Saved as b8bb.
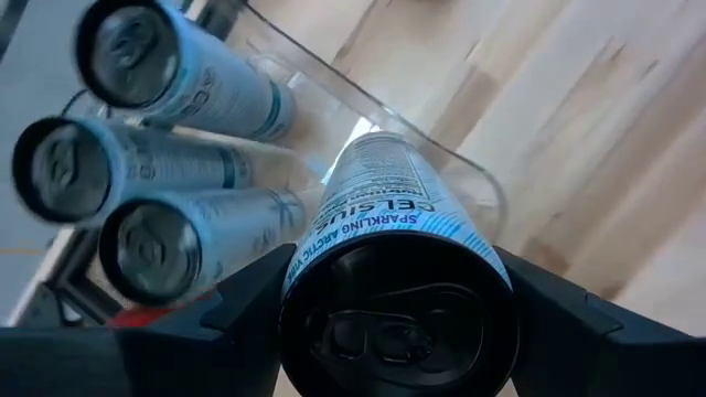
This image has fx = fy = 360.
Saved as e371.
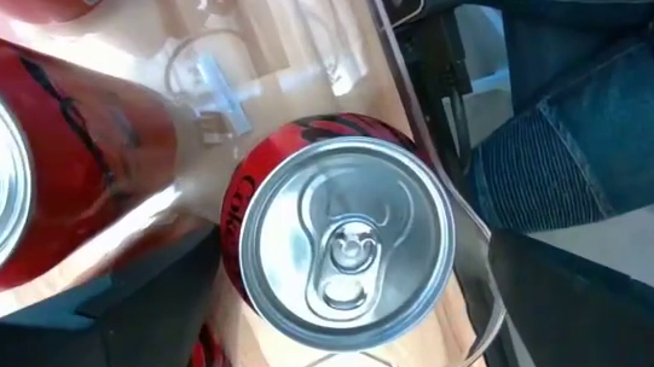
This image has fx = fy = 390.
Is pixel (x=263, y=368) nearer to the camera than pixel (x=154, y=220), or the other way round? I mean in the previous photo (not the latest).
pixel (x=263, y=368)
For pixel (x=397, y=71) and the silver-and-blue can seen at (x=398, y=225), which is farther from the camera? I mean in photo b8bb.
pixel (x=397, y=71)
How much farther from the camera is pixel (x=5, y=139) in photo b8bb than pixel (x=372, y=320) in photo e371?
126.3 centimetres
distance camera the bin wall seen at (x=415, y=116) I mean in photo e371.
22.5 centimetres
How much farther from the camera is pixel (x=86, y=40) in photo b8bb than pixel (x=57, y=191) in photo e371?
8.1 centimetres
